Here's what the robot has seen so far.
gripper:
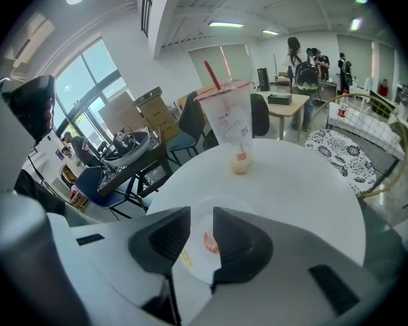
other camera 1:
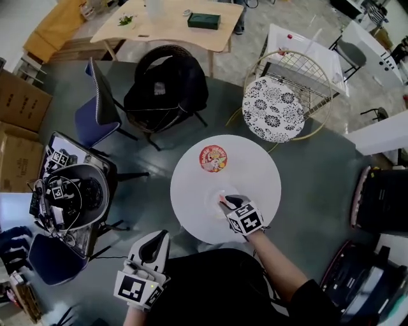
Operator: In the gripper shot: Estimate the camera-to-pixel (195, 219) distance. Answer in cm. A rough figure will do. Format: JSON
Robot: {"value_cm": 19}
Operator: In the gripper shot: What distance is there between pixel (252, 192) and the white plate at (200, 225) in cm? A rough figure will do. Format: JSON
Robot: {"value_cm": 12}
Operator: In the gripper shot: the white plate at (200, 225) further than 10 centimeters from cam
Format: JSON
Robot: {"value": true}
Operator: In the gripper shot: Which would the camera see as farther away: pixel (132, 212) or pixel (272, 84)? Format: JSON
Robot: {"value": "pixel (272, 84)"}
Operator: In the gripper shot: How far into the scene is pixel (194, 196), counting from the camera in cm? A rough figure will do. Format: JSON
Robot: {"value_cm": 23}
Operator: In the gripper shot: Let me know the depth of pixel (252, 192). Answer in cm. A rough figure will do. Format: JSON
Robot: {"value_cm": 18}
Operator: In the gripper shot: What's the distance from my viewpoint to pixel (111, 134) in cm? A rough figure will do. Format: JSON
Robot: {"value_cm": 168}
